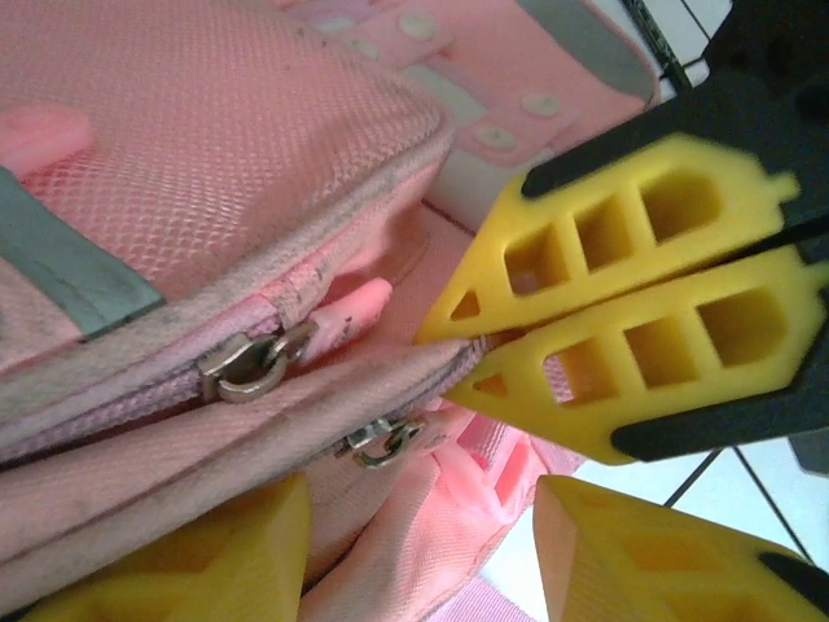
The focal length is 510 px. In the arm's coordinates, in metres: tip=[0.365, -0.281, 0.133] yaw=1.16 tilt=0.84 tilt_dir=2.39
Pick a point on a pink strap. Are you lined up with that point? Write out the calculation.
Pink strap: pixel (479, 601)
Spot straight below the gripper: (388, 497)
Error right in the picture ≈ 0.074 m
Error up in the picture ≈ -0.044 m
Picture right, in the arm's axes = (cos(yaw), sin(yaw)) = (cos(1.16), sin(1.16)) = (0.399, 0.917)
Picture up, in the arm's axes = (-sin(yaw), cos(yaw)) = (-0.917, 0.399)
Move = error right * picture right + error up * picture up = 0.074 * (0.399, 0.917) + (-0.044) * (-0.917, 0.399) = (0.070, 0.050) m
New position = tip + move = (0.365, -0.281) + (0.070, 0.050) = (0.435, -0.231) m
Distance to move = sqrt(0.070^2 + 0.050^2) = 0.086 m
Lined up (within 0.02 m)? 0.086 >= 0.02, so no
